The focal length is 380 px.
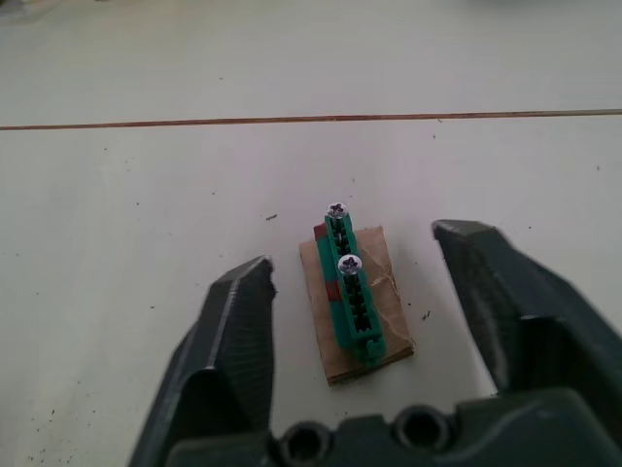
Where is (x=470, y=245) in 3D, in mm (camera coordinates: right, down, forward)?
(34, 3, 80)

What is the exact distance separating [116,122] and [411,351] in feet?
0.581

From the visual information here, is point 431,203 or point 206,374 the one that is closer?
point 206,374

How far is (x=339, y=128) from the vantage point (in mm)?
173

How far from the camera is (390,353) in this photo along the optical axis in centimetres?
9.9

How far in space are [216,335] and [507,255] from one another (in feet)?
0.187

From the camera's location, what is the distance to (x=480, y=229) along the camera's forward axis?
88 millimetres

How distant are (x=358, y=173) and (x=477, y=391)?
8.9 cm

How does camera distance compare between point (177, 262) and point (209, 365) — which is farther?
point (177, 262)

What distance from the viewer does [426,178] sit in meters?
0.149

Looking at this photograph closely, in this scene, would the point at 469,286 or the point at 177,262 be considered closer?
the point at 469,286

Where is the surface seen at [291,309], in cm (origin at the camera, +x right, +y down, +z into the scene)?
(-0.7, 2.4, 12.0)

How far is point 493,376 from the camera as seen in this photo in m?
0.074

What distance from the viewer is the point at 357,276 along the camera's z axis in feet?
0.332

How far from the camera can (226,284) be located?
85mm

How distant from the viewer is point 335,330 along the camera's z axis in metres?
0.104

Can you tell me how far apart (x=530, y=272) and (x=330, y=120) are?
0.129 meters
